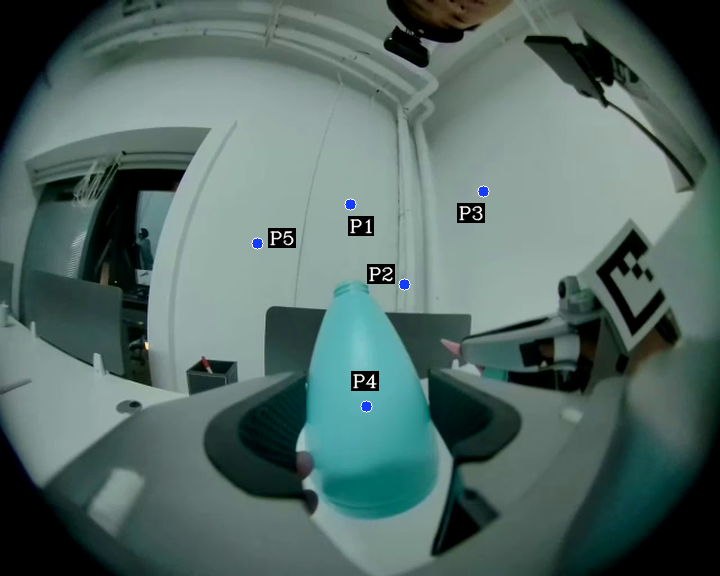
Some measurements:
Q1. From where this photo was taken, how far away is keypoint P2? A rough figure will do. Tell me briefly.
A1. 0.83 meters, roughly.

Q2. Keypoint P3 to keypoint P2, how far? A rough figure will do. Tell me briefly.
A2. Best guess: 0.70 meters.

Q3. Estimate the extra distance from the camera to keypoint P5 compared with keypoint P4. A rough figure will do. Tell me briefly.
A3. About 0.50 meters.

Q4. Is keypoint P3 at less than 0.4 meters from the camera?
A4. no

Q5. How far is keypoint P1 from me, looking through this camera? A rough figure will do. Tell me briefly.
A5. Around 0.78 meters.

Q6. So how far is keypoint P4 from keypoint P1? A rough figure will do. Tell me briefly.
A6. Just about 0.85 meters.

